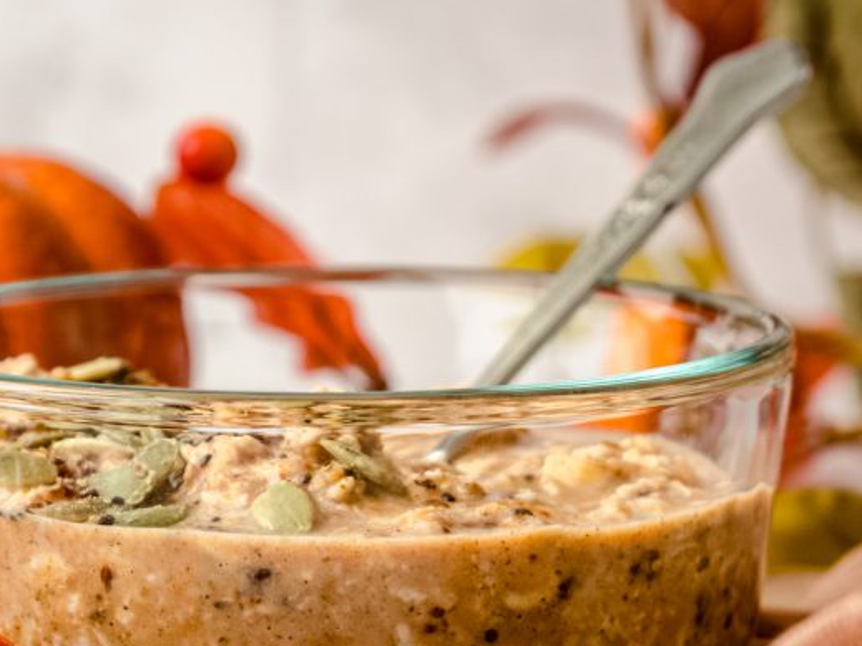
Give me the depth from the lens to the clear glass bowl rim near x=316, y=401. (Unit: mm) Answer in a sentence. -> The camera sees the clear glass bowl rim near x=316, y=401 at a depth of 417 millimeters.
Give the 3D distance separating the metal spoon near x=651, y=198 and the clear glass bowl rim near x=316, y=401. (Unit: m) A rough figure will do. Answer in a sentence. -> Between the metal spoon near x=651, y=198 and the clear glass bowl rim near x=316, y=401, the distance is 0.13 meters.
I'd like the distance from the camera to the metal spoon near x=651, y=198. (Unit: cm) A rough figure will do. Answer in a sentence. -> The depth of the metal spoon near x=651, y=198 is 53 centimeters.
